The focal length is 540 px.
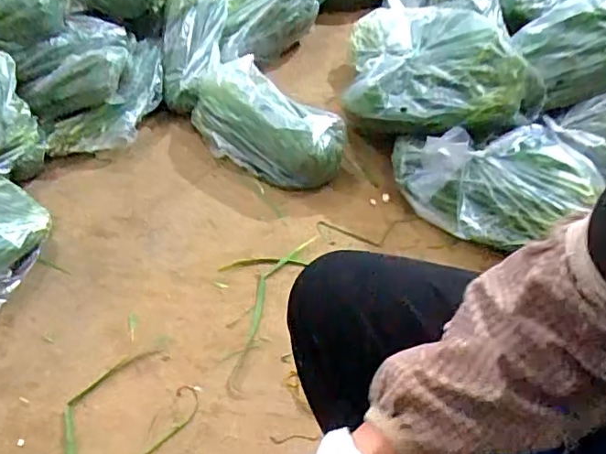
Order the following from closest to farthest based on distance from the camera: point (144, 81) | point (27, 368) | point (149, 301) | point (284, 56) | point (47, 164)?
point (27, 368) → point (149, 301) → point (47, 164) → point (144, 81) → point (284, 56)

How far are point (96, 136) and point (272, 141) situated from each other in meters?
0.433

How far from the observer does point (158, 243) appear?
108.3 centimetres

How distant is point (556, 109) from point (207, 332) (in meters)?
0.819

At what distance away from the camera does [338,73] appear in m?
1.573

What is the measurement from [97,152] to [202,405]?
74.4cm

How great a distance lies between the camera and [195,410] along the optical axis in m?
0.804

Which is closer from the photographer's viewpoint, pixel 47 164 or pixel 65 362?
pixel 65 362

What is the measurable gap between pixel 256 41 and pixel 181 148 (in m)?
0.521

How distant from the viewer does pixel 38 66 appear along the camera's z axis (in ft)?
4.093

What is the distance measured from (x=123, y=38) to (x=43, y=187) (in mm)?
418

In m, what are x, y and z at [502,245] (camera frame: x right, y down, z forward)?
(0.373, 0.039, 1.045)

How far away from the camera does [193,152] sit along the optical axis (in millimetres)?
1270

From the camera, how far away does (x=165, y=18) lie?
155.2 centimetres

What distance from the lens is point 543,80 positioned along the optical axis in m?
1.149

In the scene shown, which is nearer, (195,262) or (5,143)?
(195,262)

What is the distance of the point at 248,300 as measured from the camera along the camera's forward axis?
0.974 metres

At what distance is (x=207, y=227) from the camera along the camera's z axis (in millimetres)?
1115

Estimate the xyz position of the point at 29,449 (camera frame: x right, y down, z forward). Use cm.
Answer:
(-39.6, 32.3, 73.7)

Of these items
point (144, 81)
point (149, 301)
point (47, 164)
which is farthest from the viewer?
point (144, 81)

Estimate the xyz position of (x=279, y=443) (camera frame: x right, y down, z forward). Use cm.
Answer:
(-3.5, 32.0, 76.9)

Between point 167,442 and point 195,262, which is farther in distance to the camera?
point 195,262

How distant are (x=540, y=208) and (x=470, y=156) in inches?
6.17
